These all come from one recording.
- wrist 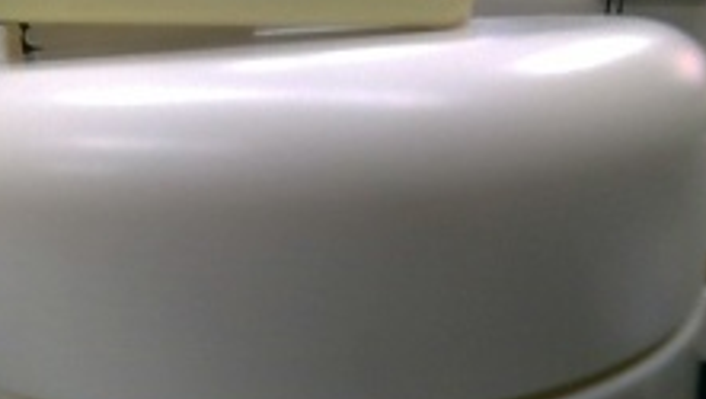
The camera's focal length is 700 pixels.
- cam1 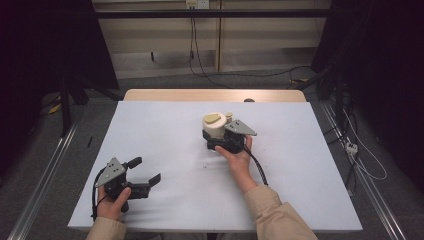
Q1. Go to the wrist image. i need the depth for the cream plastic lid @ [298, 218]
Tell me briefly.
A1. From where the picture was taken, the cream plastic lid @ [298, 218] is about 4.5 centimeters away.

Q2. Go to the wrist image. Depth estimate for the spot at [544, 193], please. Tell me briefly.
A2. The distance from the camera to the spot at [544, 193] is 4.9 centimeters.

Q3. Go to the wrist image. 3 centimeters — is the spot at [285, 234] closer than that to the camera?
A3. nope

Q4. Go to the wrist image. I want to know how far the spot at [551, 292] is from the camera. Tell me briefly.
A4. The distance between the lens and the spot at [551, 292] is 5.1 centimeters.

